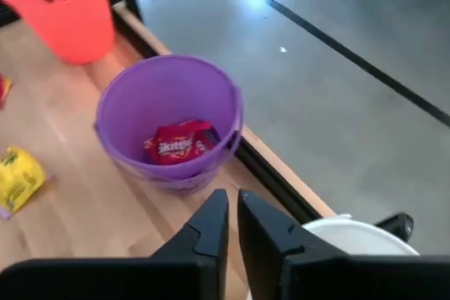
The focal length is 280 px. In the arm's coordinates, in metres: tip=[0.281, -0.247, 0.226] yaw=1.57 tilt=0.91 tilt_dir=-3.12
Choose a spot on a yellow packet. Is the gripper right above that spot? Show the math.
Yellow packet: at (14, 174)
Going straight down, the gripper lands at: (224, 278)
Gap right in the picture ≈ -0.271 m
Gap up in the picture ≈ 0.119 m
Picture right, in the arm's axes = (cos(yaw), sin(yaw)) = (cos(1.57), sin(1.57)) = (0.001, 1.000)
Picture up, in the arm's axes = (-sin(yaw), cos(yaw)) = (-1.000, 0.001)
Move = gap right × picture right + gap up × picture up = -0.271 × (0.001, 1.000) + 0.119 × (-1.000, 0.001) = (-0.119, -0.271) m
New position = tip + move = (0.281, -0.247) + (-0.119, -0.271) = (0.162, -0.518) m
Distance to move = √((-0.119)² + (-0.271)²) = 0.296 m
Lined up (within 0.02 m)? 0.296 ≥ 0.02, so no
